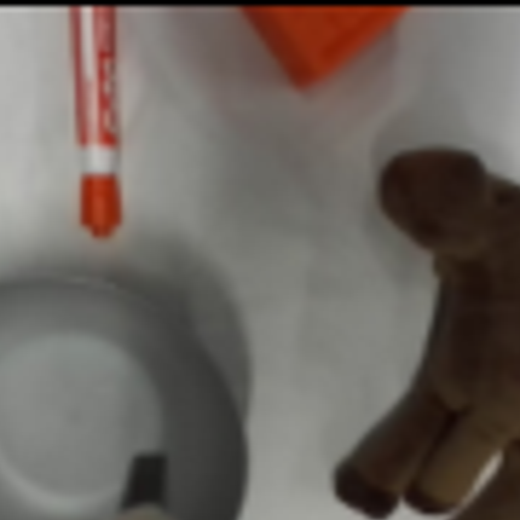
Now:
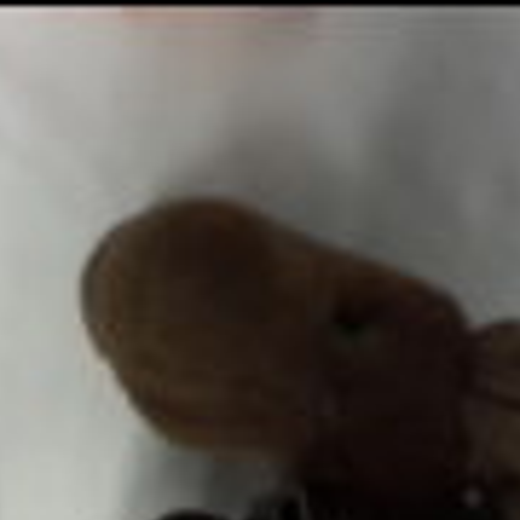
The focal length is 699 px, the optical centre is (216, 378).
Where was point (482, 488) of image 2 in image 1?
[483, 287]
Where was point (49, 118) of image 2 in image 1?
[263, 149]
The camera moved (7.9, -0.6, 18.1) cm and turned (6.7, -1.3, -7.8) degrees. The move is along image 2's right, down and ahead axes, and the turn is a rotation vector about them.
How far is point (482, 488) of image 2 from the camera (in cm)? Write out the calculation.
Same point in image 1: (483, 287)
Lens distortion: small
With the camera's turn undone = (483, 287) rotated by (-6.7, 1.3, 7.8) degrees = (504, 407)
Parallax in y = 407 - 488 = -81 px
Pixels from centre = 407 - 378 = 29 px
Depth = (focal length * move down - pixels from centre * move ahead) / parallax = (699 * (-0.6) - 29 * 18.1) / (-81) = (-419.4 - 524.9) / (-81) = -944.3 / (-81) = 11.7 cm
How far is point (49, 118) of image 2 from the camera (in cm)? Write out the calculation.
Same point in image 1: (263, 149)
Lens distortion: small
With the camera's turn undone = (263, 149) rotated by (-6.7, 1.3, 7.8) degrees = (302, 245)
Parallax in x = 302 - 49 = 253 px
Pixels from centre = 302 - 216 = 86 px
Depth = (focal length * move right - pixels from centre * move ahead) / parallax = (699 * 7.9 - 86 * 18.1) / 253 = (5522.1 - 1556.6) / 253 = 3965.5 / 253 = 15.7 cm
